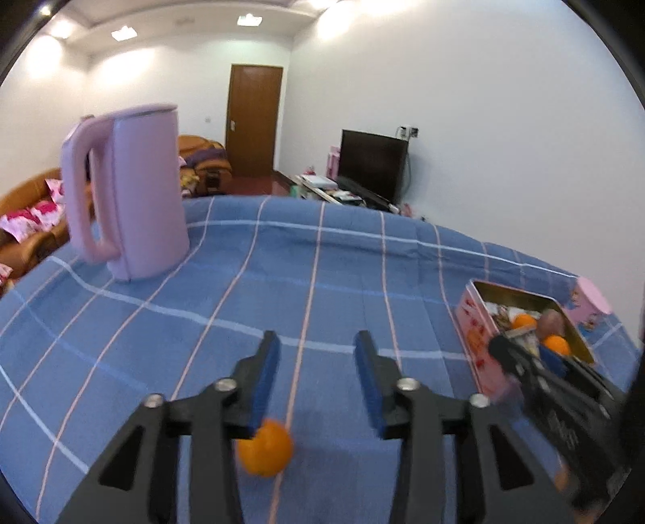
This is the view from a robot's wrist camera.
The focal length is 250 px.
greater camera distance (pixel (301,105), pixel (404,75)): pixel (301,105)
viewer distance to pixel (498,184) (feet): 3.1
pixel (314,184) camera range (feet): 6.6
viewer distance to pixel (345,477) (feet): 0.4
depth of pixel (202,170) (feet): 8.8
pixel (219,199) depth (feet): 1.2
